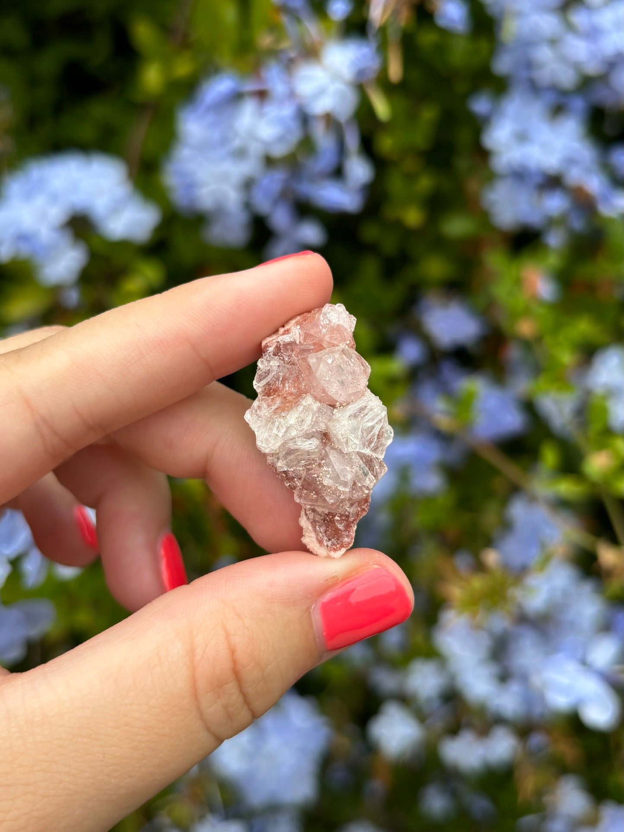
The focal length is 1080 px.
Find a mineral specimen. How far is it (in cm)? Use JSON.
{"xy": [319, 423], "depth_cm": 17.5}
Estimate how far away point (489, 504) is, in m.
0.260
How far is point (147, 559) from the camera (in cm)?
20.3
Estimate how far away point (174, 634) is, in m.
0.166
